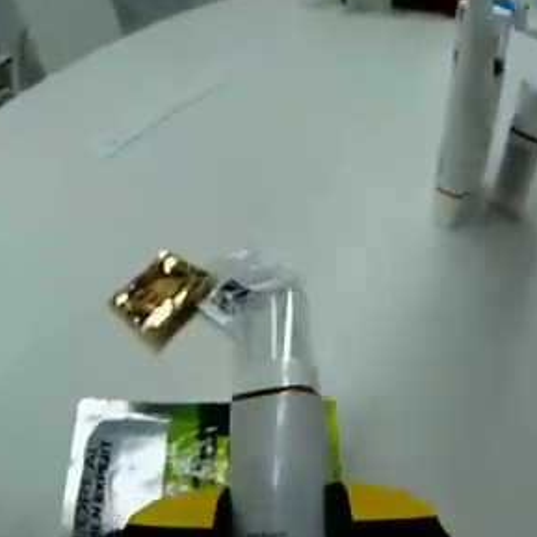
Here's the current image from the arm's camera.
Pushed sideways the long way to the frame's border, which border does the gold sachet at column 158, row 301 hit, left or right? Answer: Right
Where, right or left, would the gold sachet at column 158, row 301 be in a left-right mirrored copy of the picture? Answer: Right
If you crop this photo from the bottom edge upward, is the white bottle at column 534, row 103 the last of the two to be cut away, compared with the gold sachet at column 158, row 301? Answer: Yes
